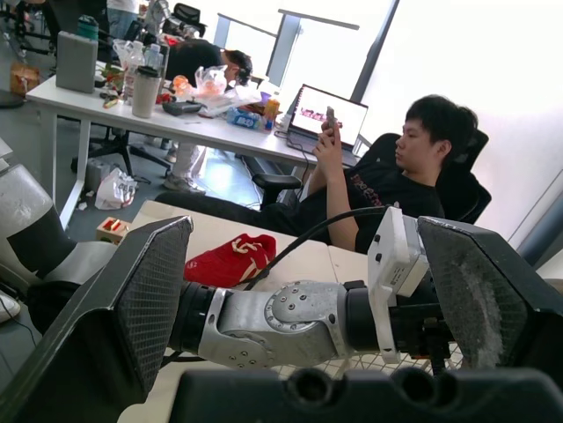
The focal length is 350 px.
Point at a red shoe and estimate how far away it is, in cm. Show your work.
Location: (225, 266)
Edge pixels: (223, 245), (240, 282)
Apparent span = √((240 - 223)² + (282 - 245)²) = 41 px
Real span ≈ 6.7 cm
Distance from the camera = focal length × real span / apparent span = 350 × 6.7 / 41 = 57.2 cm
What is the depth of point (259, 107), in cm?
145.9
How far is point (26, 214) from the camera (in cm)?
27.1
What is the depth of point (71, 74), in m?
1.120
